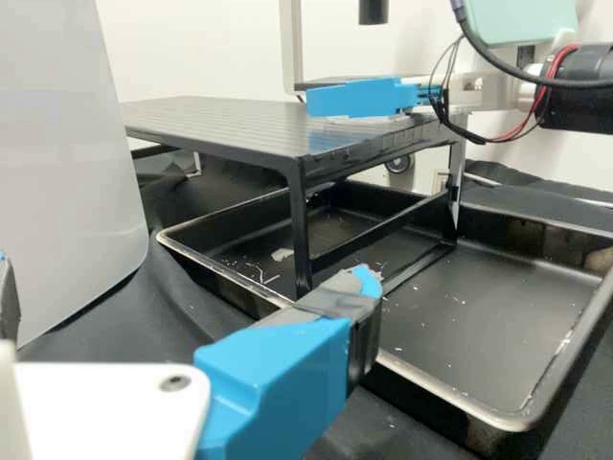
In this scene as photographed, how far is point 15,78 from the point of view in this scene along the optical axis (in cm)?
31.2

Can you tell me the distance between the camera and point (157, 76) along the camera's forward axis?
3.320ft

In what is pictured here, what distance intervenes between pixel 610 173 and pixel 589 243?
0.31m

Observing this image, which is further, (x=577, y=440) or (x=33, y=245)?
(x=33, y=245)

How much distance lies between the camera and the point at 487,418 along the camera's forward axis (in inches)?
8.33

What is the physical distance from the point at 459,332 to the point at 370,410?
0.11 metres

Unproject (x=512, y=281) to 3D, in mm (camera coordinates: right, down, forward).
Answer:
(194, 46, 402)

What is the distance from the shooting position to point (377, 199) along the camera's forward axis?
0.55 metres

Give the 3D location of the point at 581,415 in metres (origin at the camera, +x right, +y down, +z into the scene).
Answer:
(0.166, 0.110, 0.261)

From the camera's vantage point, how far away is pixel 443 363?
12.22 inches

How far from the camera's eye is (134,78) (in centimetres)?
100.9

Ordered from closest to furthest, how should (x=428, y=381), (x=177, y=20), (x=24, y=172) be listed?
(x=428, y=381)
(x=24, y=172)
(x=177, y=20)

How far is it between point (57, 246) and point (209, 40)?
2.511 ft

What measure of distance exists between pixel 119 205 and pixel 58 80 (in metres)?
0.12

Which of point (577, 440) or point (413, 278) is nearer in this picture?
point (577, 440)

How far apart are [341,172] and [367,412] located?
16.1 cm

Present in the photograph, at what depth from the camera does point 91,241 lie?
15.40 inches

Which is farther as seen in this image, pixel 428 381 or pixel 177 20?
pixel 177 20

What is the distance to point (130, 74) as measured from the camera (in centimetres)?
100.5

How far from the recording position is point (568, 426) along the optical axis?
0.834 feet

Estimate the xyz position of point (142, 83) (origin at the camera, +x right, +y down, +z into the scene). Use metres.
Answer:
(-0.381, -0.347, 1.017)

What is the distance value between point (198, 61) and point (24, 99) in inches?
29.43

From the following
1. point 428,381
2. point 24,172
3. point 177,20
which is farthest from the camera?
point 177,20
